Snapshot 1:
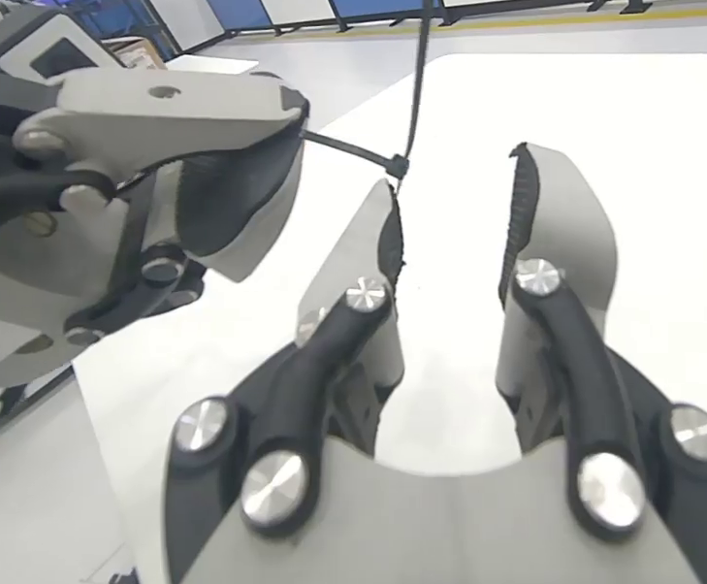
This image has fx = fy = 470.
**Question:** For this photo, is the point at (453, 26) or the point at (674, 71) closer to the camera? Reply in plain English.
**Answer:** Measured from the camera, the closer of the point at (453, 26) and the point at (674, 71) is the point at (674, 71).

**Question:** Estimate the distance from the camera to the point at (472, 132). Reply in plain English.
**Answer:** The point at (472, 132) appears at a camera distance of 0.42 m.

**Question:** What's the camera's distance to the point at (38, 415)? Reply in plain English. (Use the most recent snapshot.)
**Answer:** Along the camera's viewing axis, the point at (38, 415) is 1.64 m out.

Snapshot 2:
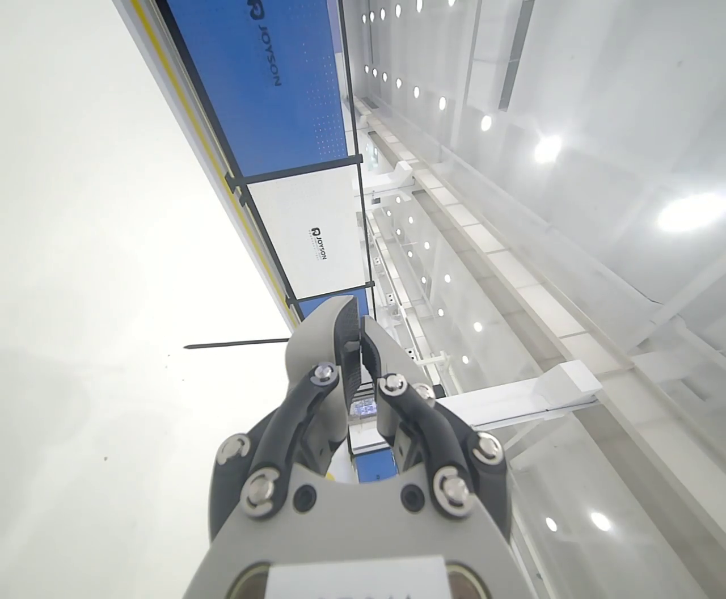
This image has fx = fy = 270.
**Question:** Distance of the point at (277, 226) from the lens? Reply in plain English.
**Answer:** The camera is separated from the point at (277, 226) by 2.18 m.

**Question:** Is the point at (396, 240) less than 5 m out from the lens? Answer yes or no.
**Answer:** no

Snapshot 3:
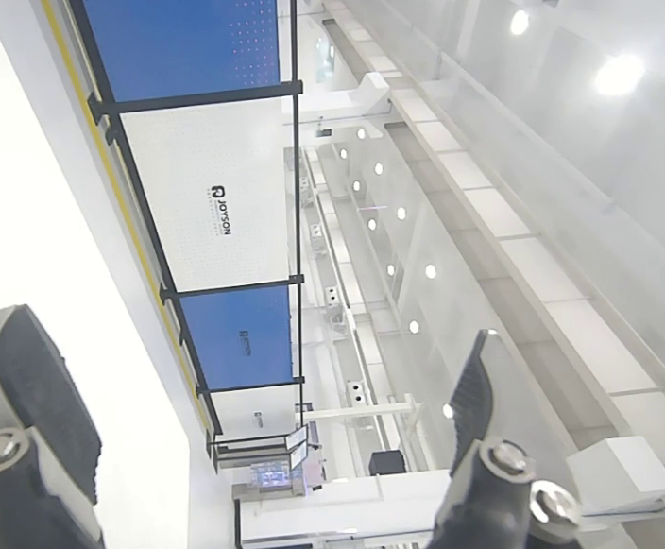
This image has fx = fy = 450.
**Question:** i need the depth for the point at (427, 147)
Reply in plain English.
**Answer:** The camera is separated from the point at (427, 147) by 6.85 m.

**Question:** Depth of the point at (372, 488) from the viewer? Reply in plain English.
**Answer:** The camera sees the point at (372, 488) at a depth of 4.89 m.

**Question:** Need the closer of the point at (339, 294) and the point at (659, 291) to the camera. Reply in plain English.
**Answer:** Between the point at (339, 294) and the point at (659, 291), the one more in the foreground is the point at (659, 291).

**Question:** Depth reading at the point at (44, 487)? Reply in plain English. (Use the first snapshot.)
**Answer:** The distance between the lens and the point at (44, 487) is 1.43 m.

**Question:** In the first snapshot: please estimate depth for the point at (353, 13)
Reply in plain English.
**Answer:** In camera coordinates, the point at (353, 13) has a depth of 3.23 m.

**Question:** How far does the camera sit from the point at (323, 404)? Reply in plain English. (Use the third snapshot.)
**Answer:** From the lens, the point at (323, 404) is about 6.80 m away.

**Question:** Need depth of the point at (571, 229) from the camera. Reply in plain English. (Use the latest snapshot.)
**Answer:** The distance from the camera to the point at (571, 229) is 5.89 m.

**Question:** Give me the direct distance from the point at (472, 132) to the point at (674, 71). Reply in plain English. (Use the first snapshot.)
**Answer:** The direct distance between the point at (472, 132) and the point at (674, 71) works out to 0.22 m.

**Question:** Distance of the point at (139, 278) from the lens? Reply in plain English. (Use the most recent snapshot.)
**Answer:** Looking through the camera, the point at (139, 278) is about 2.53 m away.

